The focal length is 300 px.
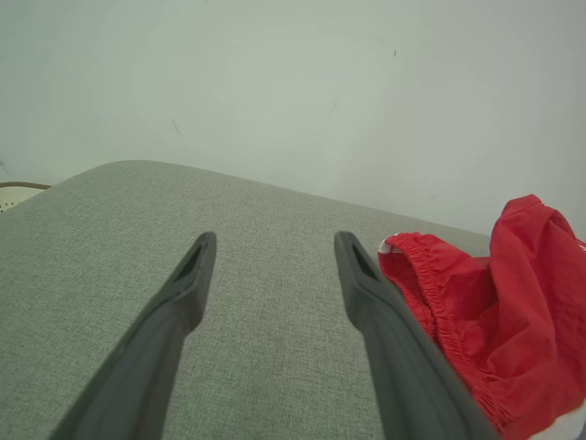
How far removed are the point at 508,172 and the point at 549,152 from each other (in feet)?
0.26

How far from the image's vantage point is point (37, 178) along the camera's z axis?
64.3 centimetres

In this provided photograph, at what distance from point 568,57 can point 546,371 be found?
0.58 m

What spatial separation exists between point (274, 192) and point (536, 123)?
50.9 cm

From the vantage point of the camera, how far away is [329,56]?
1.709ft

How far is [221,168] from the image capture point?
615 mm

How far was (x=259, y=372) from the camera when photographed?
0.19m

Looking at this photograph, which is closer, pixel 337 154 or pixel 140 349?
pixel 140 349

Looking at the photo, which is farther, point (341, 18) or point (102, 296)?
point (341, 18)

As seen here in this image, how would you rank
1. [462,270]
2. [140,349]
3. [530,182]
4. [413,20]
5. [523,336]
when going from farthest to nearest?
[530,182] → [413,20] → [462,270] → [523,336] → [140,349]

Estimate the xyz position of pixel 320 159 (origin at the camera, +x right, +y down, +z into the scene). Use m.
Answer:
(0.054, -0.121, 0.600)

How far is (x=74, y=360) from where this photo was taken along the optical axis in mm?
171

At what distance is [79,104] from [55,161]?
0.509ft

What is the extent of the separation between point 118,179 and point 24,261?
0.18 m

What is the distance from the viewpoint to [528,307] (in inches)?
8.81

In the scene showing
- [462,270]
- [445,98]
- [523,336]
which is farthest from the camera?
[445,98]

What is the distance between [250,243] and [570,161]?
2.158 feet

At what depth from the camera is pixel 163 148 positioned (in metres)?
0.60

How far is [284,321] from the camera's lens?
22.8cm

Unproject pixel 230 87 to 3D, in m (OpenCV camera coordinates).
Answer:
(-0.119, -0.253, 0.547)

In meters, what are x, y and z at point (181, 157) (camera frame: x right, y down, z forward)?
(-0.237, -0.132, 0.610)

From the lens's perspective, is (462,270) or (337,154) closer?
(462,270)

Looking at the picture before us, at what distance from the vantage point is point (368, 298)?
0.08m
